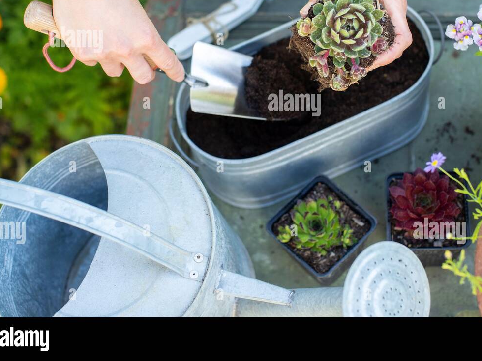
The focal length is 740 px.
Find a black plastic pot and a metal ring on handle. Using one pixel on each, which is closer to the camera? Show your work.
Black plastic pot: at (352, 249), depth ≈ 80.7 cm
Metal ring on handle: at (440, 33), depth ≈ 90.3 cm
Comparison: 80.7 < 90.3
Closer to the camera: black plastic pot
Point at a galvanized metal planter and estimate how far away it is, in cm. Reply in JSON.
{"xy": [312, 148], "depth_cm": 81.2}
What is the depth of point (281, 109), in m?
0.860
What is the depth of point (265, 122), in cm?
88.0
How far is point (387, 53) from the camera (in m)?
0.762
